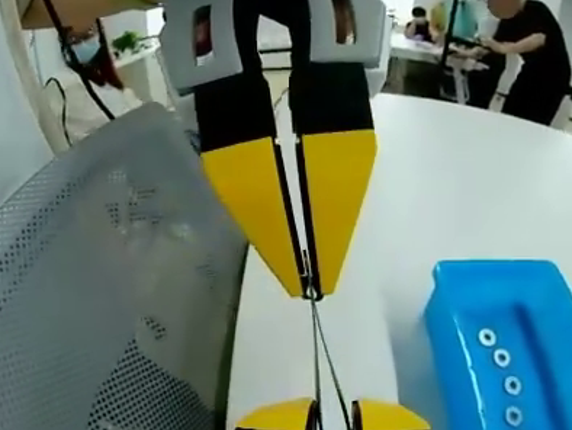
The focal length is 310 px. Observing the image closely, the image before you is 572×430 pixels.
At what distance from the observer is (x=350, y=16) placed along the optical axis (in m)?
0.08

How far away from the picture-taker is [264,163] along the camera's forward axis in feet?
0.26

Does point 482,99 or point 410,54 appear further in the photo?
point 482,99

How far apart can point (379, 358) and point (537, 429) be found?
0.14 meters

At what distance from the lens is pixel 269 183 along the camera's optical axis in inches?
3.18

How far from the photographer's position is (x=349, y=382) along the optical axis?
179 millimetres

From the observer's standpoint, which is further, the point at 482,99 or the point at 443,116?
the point at 482,99

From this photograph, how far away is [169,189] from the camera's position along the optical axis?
0.23m

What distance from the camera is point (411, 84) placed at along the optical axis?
256.6 cm

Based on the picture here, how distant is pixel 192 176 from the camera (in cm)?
25.5

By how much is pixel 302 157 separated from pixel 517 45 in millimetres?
1923

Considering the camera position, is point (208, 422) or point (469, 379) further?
point (208, 422)

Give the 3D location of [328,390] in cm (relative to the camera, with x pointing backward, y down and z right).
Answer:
(-17.6, 11.4, 2.5)

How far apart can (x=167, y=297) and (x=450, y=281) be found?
0.679 feet

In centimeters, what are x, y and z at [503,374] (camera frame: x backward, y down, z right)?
(-16.1, 11.5, 15.7)

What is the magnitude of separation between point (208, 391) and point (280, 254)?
18.1 centimetres

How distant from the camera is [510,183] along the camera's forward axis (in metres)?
0.37
